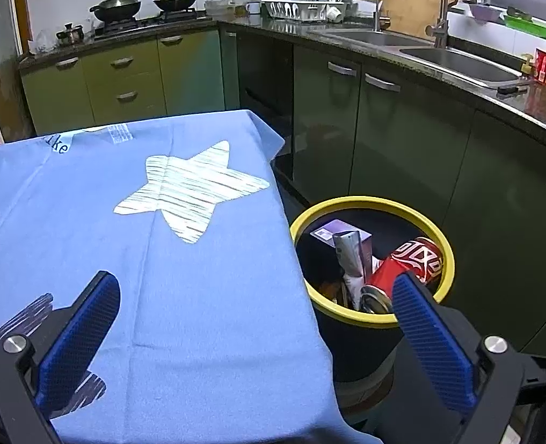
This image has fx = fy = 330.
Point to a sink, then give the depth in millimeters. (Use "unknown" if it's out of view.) (457,68), 755 millimetres
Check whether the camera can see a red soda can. Yes
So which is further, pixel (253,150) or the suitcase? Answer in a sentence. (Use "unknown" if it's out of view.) unknown
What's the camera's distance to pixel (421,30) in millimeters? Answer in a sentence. Pixel (421,30) lies at roughly 1110 millimetres from the camera.
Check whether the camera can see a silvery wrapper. Yes
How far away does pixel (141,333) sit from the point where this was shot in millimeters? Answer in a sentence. The depth of pixel (141,333) is 281 millimetres.
